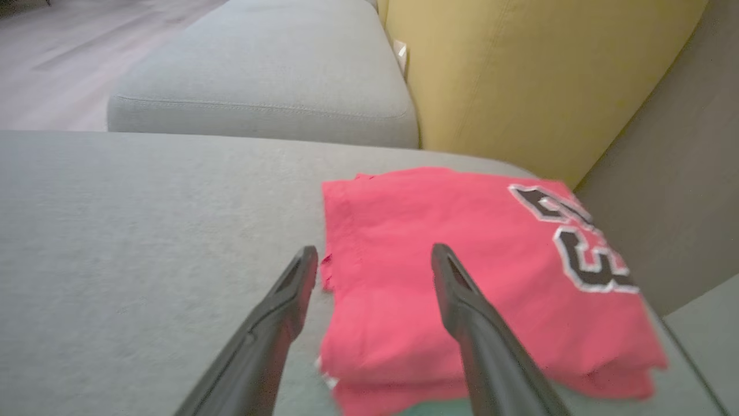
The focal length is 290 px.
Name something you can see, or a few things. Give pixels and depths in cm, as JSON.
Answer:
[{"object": "yellow backrest", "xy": [519, 75], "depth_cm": 38.5}]

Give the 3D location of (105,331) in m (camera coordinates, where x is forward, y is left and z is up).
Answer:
(0.155, 0.149, -0.057)

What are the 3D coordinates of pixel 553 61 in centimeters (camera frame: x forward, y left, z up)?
(36.9, -24.7, 22.6)

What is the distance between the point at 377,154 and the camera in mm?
352

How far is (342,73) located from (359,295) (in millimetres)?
515

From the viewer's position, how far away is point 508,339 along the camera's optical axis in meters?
0.07

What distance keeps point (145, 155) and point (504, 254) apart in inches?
13.14

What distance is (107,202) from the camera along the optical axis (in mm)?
219

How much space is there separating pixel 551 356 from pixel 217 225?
0.762 ft

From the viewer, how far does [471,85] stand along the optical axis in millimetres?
419

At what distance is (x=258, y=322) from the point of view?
0.07 metres

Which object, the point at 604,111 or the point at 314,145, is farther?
the point at 604,111

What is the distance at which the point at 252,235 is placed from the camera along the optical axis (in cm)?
21.5

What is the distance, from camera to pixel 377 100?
0.52 m

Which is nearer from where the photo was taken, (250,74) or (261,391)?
(261,391)

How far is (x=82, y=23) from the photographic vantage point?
5.471 ft

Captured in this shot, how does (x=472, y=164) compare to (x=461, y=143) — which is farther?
(x=461, y=143)

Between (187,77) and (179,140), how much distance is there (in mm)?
236
